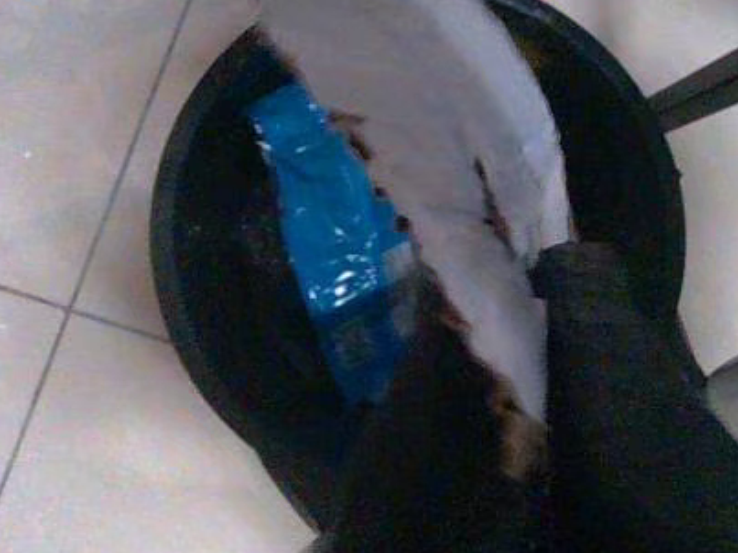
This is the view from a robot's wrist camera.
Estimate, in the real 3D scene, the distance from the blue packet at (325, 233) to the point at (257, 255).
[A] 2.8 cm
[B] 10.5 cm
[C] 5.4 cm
C
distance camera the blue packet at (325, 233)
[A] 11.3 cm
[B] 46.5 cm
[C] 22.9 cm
B
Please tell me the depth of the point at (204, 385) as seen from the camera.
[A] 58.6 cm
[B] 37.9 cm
B
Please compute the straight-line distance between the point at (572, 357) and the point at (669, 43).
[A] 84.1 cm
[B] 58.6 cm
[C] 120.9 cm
B
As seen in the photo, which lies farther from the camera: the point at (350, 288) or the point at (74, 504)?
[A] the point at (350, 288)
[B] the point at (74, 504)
B
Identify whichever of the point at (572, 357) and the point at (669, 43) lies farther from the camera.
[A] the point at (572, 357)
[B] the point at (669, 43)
B
